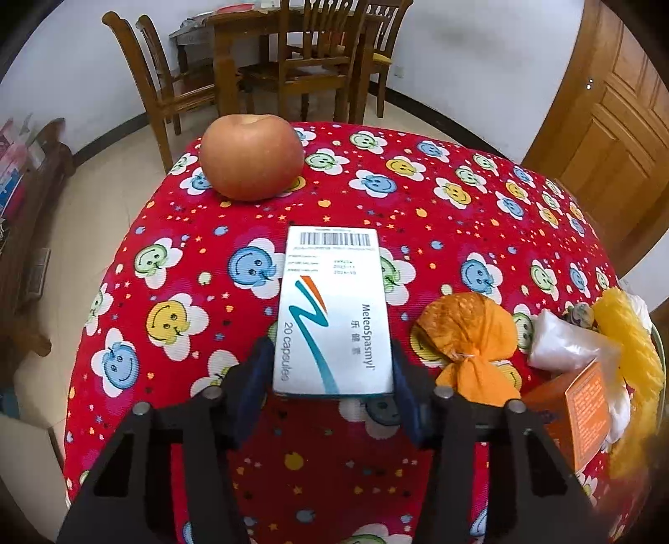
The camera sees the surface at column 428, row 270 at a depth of 15.5 cm.
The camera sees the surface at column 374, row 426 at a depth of 10.5 cm.
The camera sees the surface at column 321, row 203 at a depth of 17.8 cm.
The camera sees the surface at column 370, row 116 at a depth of 149.7 cm.
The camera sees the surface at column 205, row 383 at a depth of 10.8 cm.
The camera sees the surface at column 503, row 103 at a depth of 102.7 cm.
